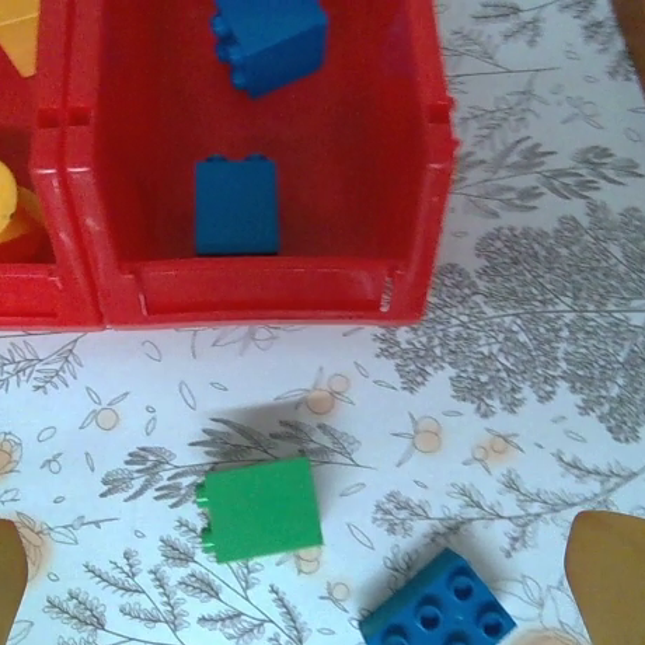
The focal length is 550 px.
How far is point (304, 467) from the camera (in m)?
0.197
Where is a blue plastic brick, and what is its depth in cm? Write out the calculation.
Location: (272, 41)
Endpoints: (218, 49), (324, 49)
Size in pixels = 324 - 218 = 106 px
True size ~ 4.7 cm
Distance = focal length * true size / size in pixels = 550 * 4.7 / 106 = 24.4 cm
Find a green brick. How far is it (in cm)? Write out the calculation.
Location: (262, 505)
Endpoints: (210, 518), (316, 500)
Size in pixels = sqrt((316 - 210)**2 + (518 - 500)**2) = 108 px
True size ~ 3.8 cm
Distance = focal length * true size / size in pixels = 550 * 3.8 / 108 = 19.4 cm
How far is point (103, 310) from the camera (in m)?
0.200
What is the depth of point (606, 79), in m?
0.262
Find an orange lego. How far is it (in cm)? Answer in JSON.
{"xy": [20, 24], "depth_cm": 22.6}
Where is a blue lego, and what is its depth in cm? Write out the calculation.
Location: (237, 218)
Endpoints: (197, 207), (277, 204)
Size in pixels = sqrt((277 - 197)**2 + (207 - 204)**2) = 80 px
True size ~ 3.1 cm
Distance = focal length * true size / size in pixels = 550 * 3.1 / 80 = 21.3 cm
